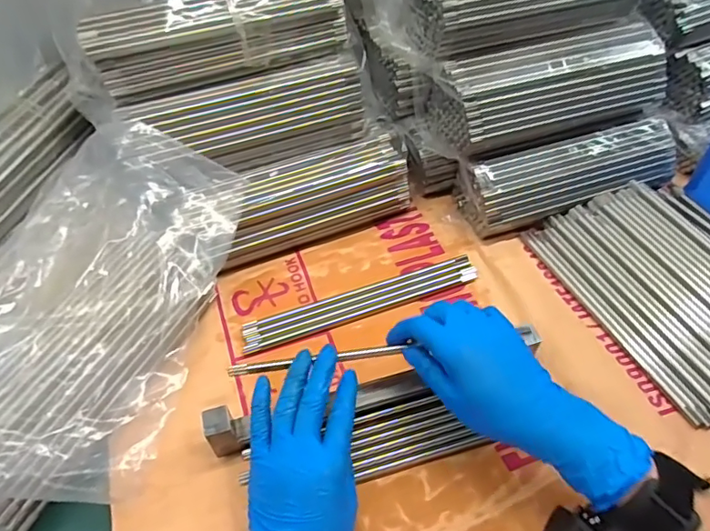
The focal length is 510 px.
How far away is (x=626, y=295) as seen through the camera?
496 millimetres

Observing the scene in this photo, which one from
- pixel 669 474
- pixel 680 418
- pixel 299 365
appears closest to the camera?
pixel 669 474

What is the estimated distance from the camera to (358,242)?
0.55m

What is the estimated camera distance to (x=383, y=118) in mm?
570

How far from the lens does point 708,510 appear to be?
11.84 inches

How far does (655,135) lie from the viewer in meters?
0.56

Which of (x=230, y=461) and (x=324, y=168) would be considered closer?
(x=230, y=461)

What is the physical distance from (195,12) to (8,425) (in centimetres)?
35.2

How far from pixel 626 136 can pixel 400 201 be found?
25.2 centimetres

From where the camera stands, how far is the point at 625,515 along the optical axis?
315 mm

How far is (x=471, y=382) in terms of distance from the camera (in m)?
0.35

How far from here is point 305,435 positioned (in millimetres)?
346

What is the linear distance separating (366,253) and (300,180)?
10.1 centimetres

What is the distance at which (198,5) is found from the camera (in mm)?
443

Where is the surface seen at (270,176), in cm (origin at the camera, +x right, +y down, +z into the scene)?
(-8.3, -8.8, 50.9)

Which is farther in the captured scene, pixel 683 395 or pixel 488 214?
pixel 488 214

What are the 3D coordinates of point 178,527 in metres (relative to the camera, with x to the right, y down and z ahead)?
(-0.125, 0.187, 0.366)

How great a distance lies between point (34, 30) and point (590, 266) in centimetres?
58.3

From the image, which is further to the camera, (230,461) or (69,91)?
(69,91)

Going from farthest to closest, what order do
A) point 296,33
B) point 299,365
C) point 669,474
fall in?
point 296,33
point 299,365
point 669,474

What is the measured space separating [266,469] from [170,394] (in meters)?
0.09

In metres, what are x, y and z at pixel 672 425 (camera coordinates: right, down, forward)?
(0.260, 0.132, 0.422)

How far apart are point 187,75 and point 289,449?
13.72 inches
